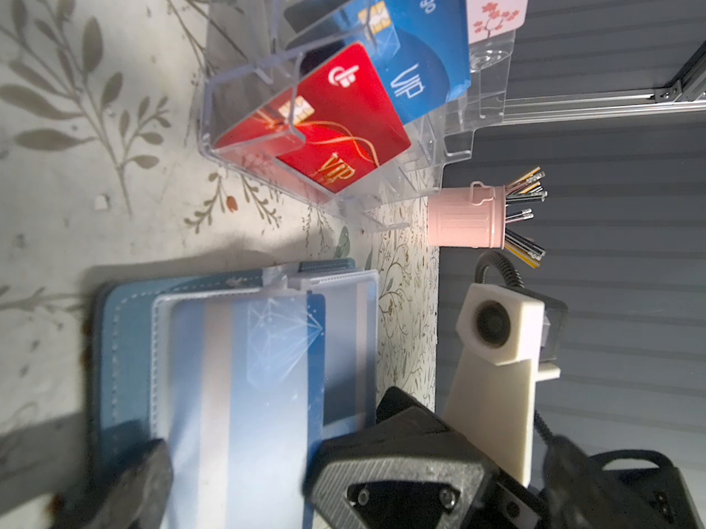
Scanning this photo from bottom to top, which of the red VIP card at x=328, y=121 or the bright blue credit card at x=247, y=384 do you reach last?
the red VIP card
Because of the bright blue credit card at x=247, y=384, which side of the frame is the safe lane, right or left?
right
Sharing only one half of the picture, right or left, which half would mostly leave out the bright blue credit card at x=247, y=384?
right
